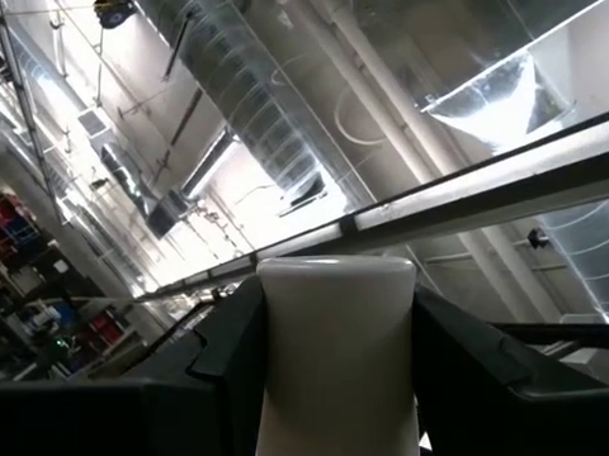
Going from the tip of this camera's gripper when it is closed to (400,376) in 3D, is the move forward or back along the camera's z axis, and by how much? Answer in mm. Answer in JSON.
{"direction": "back", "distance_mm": 18}

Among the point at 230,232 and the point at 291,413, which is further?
the point at 230,232

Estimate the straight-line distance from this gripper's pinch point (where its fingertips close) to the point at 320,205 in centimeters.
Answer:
242.9

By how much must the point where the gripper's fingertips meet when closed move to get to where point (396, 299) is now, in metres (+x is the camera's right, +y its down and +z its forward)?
(0.010, -0.004, -0.019)

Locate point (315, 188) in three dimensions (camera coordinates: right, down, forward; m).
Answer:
(0.062, -0.231, 2.396)

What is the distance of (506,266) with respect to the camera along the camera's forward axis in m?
2.14

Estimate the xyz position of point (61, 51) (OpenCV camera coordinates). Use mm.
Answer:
(-2234, -1626, 3750)

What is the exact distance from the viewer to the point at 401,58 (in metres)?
1.70

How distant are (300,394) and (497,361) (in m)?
0.04

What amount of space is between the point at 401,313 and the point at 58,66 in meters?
4.71

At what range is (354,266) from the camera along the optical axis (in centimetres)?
8.8

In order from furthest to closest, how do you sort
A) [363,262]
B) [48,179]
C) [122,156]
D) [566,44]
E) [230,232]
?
[48,179] → [122,156] → [230,232] → [566,44] → [363,262]

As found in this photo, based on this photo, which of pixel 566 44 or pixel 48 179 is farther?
pixel 48 179

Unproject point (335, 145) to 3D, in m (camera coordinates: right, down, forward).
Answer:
(0.175, -0.468, 2.328)

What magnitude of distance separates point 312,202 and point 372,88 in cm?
82.8

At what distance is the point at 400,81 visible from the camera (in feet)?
5.63

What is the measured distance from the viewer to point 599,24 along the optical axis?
1.49 metres

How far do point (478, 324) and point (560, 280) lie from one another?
248.0 centimetres

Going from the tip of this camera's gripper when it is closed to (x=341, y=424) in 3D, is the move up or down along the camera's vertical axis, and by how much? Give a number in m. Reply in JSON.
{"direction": "down", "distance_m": 0.022}

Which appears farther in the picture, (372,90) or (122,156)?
(122,156)

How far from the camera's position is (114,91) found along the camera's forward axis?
146.63 inches

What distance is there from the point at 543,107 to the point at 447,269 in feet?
4.47

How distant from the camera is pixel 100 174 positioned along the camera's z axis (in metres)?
4.52

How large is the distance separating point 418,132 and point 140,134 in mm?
2976

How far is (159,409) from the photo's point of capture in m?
0.04

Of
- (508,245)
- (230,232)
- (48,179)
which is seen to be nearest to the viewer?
(508,245)

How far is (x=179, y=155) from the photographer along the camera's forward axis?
12.381ft
